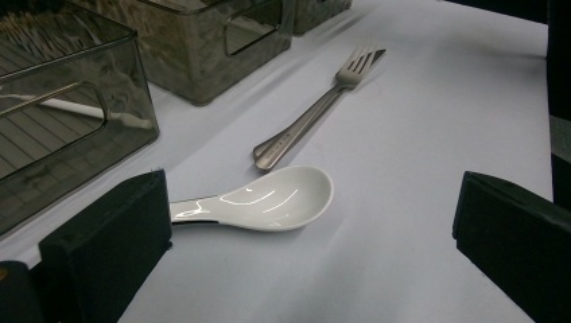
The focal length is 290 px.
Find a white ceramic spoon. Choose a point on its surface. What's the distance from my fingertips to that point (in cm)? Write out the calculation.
Where the fingertips would meet: at (310, 181), depth ≈ 11.4 cm
White ceramic spoon: at (265, 199), depth ≈ 18.9 cm
Ahead = object depth - fingertip depth = 18.9 - 11.4 = 7.5 cm
Right of the fingertips ≈ -2.2 cm
Down from the fingertips ≈ 1.7 cm
Straight-line distance = sqrt(ahead^2 + right^2 + down^2) = sqrt(7.5^2 + (-2.2)^2 + 1.7^2) = 8.0 cm
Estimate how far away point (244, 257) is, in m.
0.16
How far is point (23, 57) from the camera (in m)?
0.28
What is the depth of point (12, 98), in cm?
13.2
